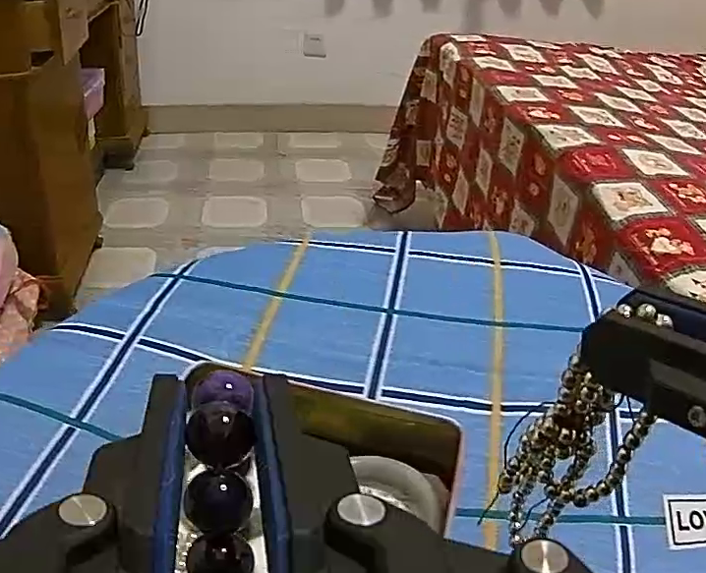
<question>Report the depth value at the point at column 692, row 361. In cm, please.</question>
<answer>Around 11.8 cm.</answer>
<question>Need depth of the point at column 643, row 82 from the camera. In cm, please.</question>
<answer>Around 118.0 cm.</answer>
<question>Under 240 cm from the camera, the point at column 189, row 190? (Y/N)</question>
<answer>Y.</answer>
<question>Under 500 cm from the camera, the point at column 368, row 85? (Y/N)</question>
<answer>Y.</answer>
